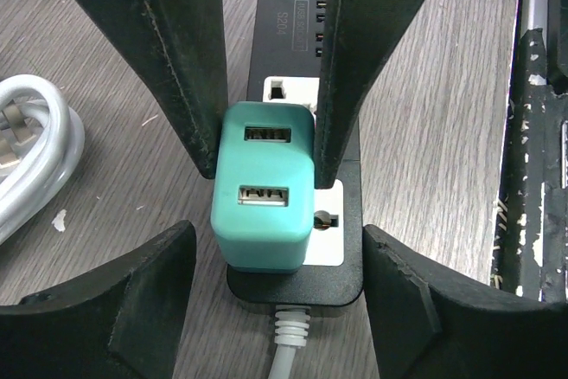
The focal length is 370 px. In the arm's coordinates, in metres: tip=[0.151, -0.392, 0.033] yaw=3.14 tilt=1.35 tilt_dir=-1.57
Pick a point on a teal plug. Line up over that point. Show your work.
Teal plug: pixel (261, 219)
Where the gripper would land: (277, 231)
Offset right in the image ~ -0.001 m
Offset up in the image ~ -0.019 m (measured parallel to the ground, though from here the point appears above the landing spot)
Image right, in the arm's axes = (cos(yaw), sin(yaw)) = (cos(3.14), sin(3.14)) = (-1.000, 0.002)
Image up, in the arm's axes = (-sin(yaw), cos(yaw)) = (-0.002, -1.000)
Move = offset right * image right + offset up * image up = -0.001 * (-1.000, 0.002) + (-0.019) * (-0.002, -1.000) = (0.001, 0.019) m
Goal = tip + move = (0.151, -0.392) + (0.001, 0.019) = (0.152, -0.373) m
Length of the move = sqrt(0.001**2 + 0.019**2) = 0.019 m
Lined up before moving (within 0.02 m)? 0.019 < 0.02, so yes
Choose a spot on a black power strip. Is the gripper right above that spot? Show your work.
Black power strip: pixel (317, 287)
Where the gripper would land: (277, 231)
Offset right in the image ~ 0.014 m
Offset up in the image ~ -0.025 m
Image right, in the arm's axes = (cos(yaw), sin(yaw)) = (cos(3.14), sin(3.14)) = (-1.000, 0.002)
Image up, in the arm's axes = (-sin(yaw), cos(yaw)) = (-0.002, -1.000)
Move = offset right * image right + offset up * image up = 0.014 * (-1.000, 0.002) + (-0.025) * (-0.002, -1.000) = (-0.014, 0.025) m
Goal = tip + move = (0.151, -0.392) + (-0.014, 0.025) = (0.137, -0.367) m
Length of the move = sqrt((-0.014)**2 + 0.025**2) = 0.029 m
Lined up (within 0.02 m)? 0.029 >= 0.02, so no
